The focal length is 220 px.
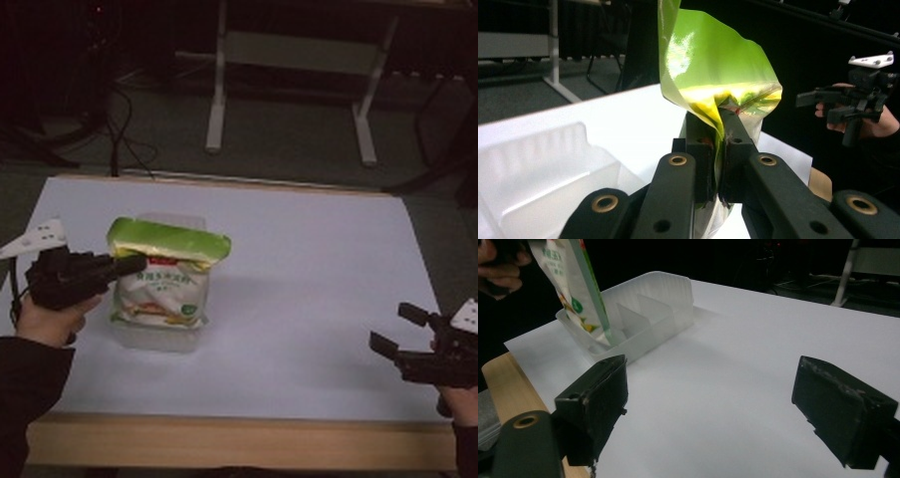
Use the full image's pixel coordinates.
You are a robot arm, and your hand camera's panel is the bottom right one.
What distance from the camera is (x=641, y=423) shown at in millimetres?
288

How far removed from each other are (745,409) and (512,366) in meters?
0.482

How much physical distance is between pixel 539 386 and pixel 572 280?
0.209 m

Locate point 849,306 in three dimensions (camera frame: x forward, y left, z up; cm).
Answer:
(157.8, -119.1, 38.9)

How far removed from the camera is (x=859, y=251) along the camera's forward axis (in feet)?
4.500

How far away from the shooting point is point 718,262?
5.199ft

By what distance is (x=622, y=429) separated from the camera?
28.7 centimetres

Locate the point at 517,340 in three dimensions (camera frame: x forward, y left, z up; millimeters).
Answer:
(542, 432, 48)

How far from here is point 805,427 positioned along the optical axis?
0.247m

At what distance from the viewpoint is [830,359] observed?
0.323 m

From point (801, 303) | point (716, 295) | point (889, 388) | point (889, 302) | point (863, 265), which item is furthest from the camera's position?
point (889, 302)

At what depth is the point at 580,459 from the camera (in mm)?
71

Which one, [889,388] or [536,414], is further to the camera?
[889,388]

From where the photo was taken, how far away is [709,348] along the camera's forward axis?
0.389m

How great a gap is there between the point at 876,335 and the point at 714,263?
1.410m

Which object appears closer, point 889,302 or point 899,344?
point 899,344

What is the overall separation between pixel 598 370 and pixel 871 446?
9.2 centimetres
